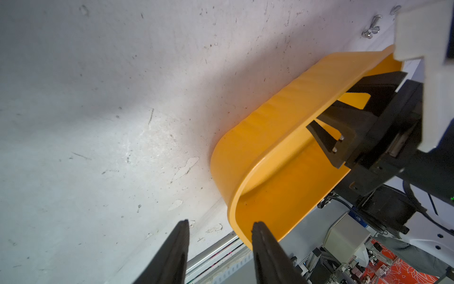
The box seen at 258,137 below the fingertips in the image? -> no
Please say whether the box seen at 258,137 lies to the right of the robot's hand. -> yes
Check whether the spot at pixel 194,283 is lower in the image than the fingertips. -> yes
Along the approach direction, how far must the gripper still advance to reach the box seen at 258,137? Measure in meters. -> 0.06
